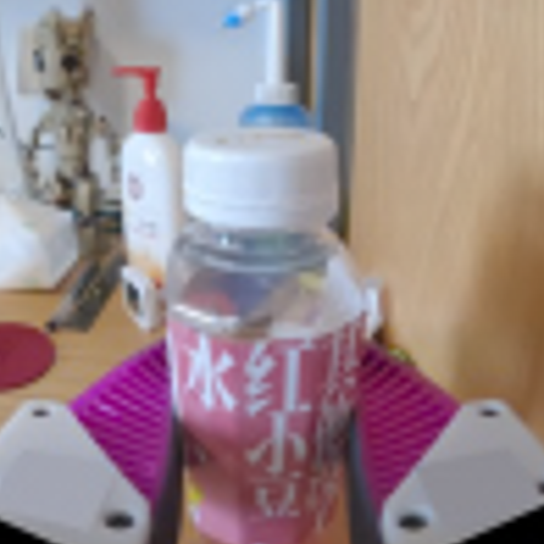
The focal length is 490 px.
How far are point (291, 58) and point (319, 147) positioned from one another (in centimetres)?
48.7

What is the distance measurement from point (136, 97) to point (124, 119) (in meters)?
0.032

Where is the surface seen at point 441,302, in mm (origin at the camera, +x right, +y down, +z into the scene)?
(101, 22, 283)

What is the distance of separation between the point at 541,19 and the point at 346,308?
0.503 ft

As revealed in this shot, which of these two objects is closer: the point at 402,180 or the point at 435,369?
the point at 435,369

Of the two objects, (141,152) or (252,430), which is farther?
(141,152)

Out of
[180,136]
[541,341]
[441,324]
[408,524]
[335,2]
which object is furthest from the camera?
[180,136]

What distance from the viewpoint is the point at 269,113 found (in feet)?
1.364

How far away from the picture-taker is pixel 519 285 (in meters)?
0.206

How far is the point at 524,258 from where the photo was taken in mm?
200

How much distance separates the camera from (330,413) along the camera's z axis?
0.114 m

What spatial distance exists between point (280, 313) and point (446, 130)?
0.663 ft

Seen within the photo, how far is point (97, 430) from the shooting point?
105 millimetres

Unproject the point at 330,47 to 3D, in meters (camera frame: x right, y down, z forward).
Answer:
(0.050, -0.185, 0.372)

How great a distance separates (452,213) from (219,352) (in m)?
0.201

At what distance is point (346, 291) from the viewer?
0.109m

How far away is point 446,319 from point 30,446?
0.793ft

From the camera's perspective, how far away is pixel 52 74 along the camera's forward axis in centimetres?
39.4

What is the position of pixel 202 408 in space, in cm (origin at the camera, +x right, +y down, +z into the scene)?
(-1.6, 3.3, 11.1)

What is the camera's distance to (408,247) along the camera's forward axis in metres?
0.324

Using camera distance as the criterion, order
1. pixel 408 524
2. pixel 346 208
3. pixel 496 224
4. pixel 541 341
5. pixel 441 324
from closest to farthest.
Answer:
pixel 408 524, pixel 541 341, pixel 496 224, pixel 441 324, pixel 346 208

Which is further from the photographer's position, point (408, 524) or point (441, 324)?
point (441, 324)

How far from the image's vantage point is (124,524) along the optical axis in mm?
79
